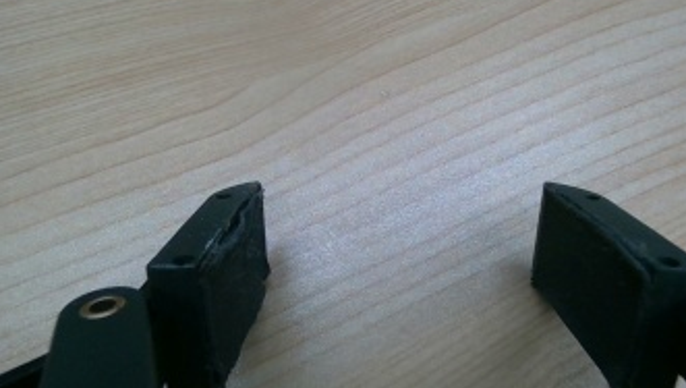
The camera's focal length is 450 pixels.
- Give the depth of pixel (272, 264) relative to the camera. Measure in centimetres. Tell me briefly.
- Pixel (272, 264) appears at a camera distance of 10.8 cm.
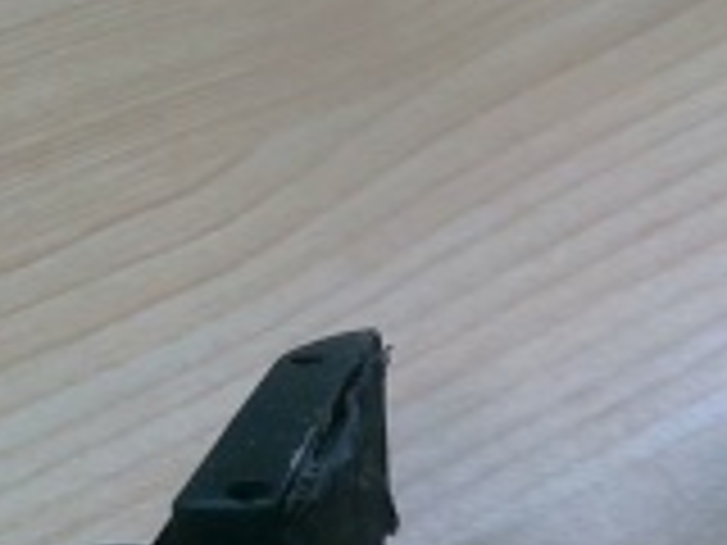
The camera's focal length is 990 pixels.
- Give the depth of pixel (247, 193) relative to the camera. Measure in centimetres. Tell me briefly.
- Pixel (247, 193) appears at a camera distance of 16.0 cm.
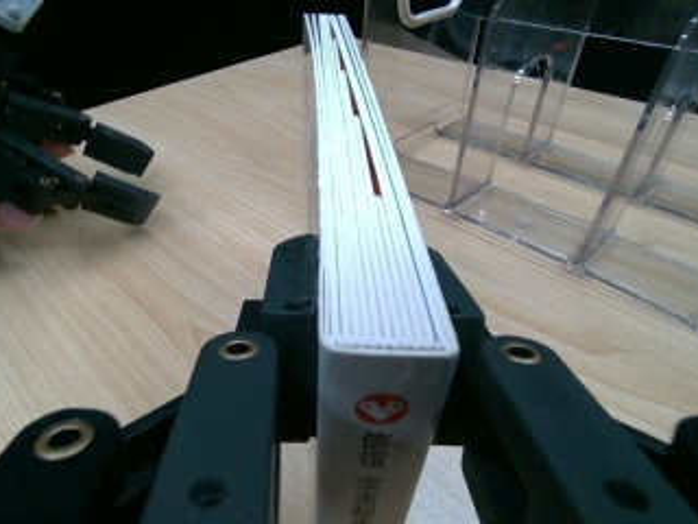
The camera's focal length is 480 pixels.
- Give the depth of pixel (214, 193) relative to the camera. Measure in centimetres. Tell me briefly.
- Pixel (214, 193) appears at a camera distance of 32.3 cm.
